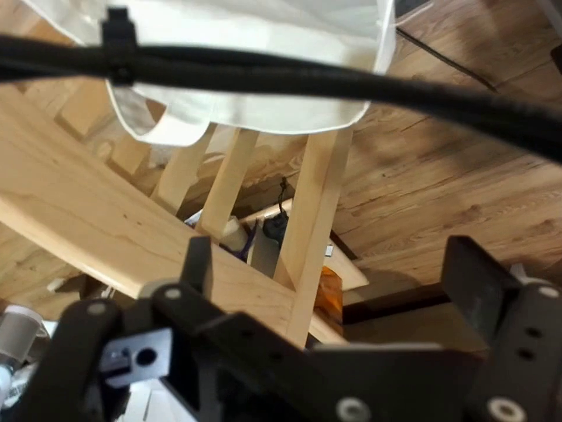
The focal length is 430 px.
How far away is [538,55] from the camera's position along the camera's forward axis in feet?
3.545

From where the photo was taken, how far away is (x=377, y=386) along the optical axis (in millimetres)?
87

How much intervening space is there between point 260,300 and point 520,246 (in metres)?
1.537

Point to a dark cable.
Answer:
(253, 72)

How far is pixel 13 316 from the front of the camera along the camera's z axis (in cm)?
264.6

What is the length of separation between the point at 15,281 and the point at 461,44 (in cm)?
245.5

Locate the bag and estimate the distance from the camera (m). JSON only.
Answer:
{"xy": [276, 113], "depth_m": 0.304}

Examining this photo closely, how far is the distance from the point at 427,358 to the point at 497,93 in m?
1.227

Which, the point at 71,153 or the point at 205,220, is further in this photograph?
the point at 205,220

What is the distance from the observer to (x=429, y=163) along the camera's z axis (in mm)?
1382

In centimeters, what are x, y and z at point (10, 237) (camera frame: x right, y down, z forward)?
(-133.1, 12.8, 202.1)

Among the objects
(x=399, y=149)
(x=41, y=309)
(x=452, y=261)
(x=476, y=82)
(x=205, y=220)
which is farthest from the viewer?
(x=41, y=309)

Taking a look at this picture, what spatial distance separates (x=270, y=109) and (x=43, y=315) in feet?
9.531

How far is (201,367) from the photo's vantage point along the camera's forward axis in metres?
0.096

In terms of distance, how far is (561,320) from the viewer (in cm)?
10.7

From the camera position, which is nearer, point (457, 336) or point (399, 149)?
point (399, 149)

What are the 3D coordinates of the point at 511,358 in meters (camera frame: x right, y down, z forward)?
(0.046, 0.029, 0.089)

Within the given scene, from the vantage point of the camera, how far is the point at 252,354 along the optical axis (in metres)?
0.087

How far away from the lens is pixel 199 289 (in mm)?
125
